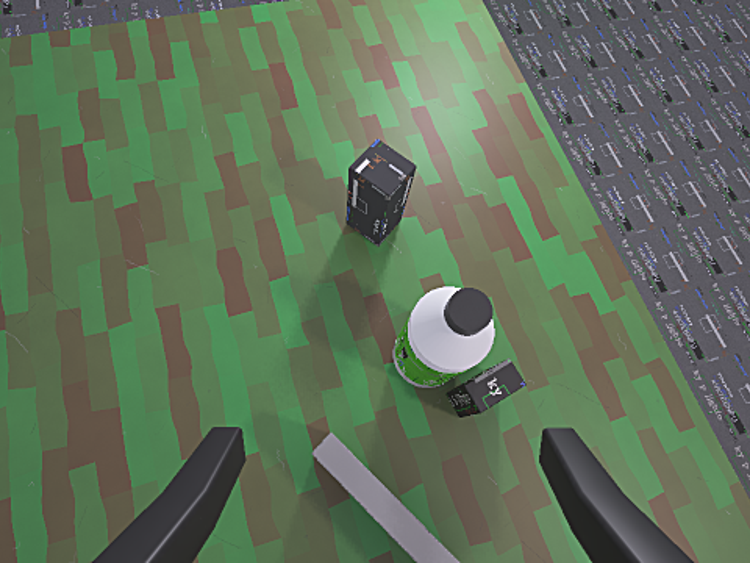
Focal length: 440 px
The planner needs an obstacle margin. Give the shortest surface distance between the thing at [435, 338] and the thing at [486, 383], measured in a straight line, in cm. 0.9
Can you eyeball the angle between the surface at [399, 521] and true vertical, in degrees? 90
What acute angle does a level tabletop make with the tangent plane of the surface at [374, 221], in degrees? 90
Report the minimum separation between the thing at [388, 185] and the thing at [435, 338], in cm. 9.1
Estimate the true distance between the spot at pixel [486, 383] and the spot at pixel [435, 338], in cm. 8.3
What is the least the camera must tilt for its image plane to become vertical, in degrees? 69
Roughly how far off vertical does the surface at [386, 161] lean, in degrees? 90
